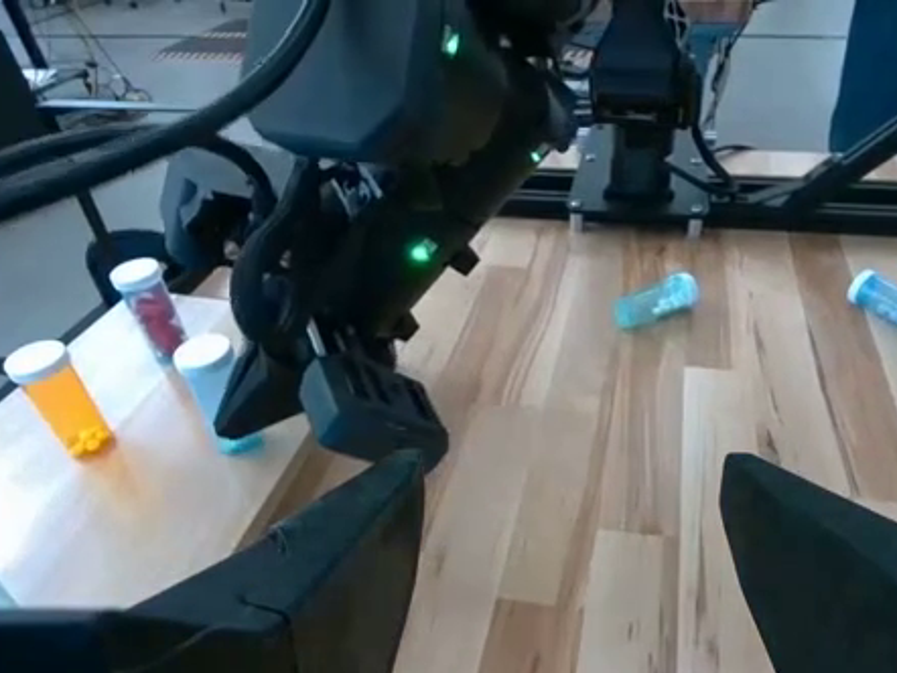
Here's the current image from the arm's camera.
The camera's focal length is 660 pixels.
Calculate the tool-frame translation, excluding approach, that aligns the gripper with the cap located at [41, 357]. left by 24.6 cm and down by 4.7 cm
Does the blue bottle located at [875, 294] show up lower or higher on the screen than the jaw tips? higher
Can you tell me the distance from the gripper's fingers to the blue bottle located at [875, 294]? 44.9 cm
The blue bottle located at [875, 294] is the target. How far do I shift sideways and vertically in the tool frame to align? right by 24.4 cm and down by 5.6 cm
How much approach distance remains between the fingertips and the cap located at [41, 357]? 20.2 cm
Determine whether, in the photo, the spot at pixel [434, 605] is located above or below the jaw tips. below
